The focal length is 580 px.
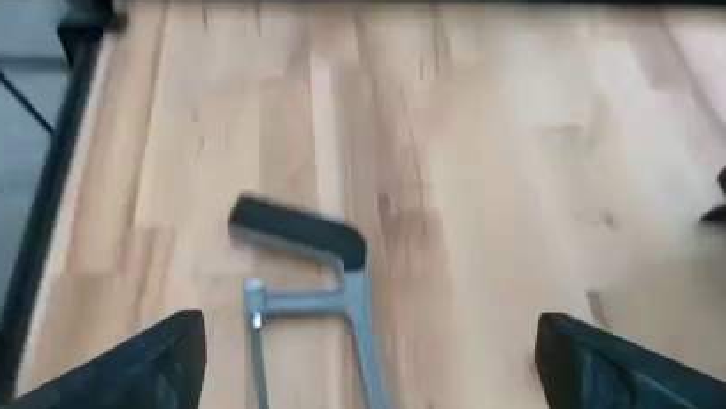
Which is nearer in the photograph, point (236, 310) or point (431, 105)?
point (236, 310)

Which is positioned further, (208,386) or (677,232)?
(677,232)

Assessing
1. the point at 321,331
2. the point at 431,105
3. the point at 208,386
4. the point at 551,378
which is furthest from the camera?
the point at 431,105

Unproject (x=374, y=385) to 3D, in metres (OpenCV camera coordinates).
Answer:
(0.006, 0.108, 0.342)

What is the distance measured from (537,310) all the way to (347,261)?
5.11 inches

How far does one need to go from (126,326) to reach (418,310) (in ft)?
0.609

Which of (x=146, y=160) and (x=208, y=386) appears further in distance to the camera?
(x=146, y=160)

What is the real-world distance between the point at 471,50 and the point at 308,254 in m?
0.275

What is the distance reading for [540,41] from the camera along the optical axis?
1.856 ft

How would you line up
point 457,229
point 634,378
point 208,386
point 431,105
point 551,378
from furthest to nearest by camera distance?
point 431,105 → point 457,229 → point 208,386 → point 551,378 → point 634,378

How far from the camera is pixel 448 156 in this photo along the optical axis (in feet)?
1.516

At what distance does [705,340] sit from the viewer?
1.277 ft

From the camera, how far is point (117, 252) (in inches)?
14.73

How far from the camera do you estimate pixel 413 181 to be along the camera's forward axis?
17.42 inches

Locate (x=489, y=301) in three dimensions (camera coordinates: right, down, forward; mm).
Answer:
(83, 65, 387)

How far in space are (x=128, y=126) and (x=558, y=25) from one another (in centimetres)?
41.6

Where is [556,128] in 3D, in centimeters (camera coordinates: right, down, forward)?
(16.0, -6.3, 49.5)

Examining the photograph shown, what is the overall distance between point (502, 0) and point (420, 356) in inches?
15.64

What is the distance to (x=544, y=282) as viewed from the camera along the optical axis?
0.402 metres

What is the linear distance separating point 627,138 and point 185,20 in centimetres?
40.2

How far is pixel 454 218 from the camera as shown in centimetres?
42.6

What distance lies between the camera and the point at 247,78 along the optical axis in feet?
1.611

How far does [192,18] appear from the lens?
0.531 m
